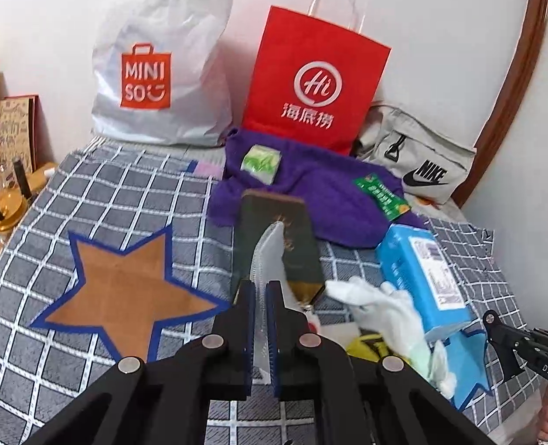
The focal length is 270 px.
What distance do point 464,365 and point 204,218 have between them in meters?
0.413

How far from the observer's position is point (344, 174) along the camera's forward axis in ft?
1.714

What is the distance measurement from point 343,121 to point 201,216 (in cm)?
32.8

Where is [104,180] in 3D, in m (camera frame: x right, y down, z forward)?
(-0.238, -0.060, 0.321)

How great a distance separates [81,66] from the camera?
0.422 m

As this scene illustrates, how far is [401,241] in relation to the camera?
0.326m

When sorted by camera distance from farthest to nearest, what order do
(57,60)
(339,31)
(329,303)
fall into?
1. (57,60)
2. (339,31)
3. (329,303)

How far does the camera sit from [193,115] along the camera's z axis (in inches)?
15.20

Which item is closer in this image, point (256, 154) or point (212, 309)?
point (212, 309)

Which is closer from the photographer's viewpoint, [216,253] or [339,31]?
[216,253]

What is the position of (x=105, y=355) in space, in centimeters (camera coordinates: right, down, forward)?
(-14.4, 11.6, 17.7)

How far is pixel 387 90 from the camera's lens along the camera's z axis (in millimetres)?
550

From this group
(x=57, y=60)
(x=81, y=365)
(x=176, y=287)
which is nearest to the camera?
(x=81, y=365)

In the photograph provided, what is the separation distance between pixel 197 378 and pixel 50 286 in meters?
0.243

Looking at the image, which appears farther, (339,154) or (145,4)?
(339,154)

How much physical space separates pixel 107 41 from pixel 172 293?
1.244 ft

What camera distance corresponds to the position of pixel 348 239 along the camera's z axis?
35.6cm

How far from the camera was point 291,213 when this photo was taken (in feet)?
0.959

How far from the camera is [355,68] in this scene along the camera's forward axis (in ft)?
1.329

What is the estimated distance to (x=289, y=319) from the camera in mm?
91

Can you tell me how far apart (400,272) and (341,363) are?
289 mm

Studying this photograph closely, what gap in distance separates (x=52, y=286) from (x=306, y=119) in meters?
0.471

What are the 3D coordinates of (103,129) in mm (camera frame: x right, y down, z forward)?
(-300, -167, 387)
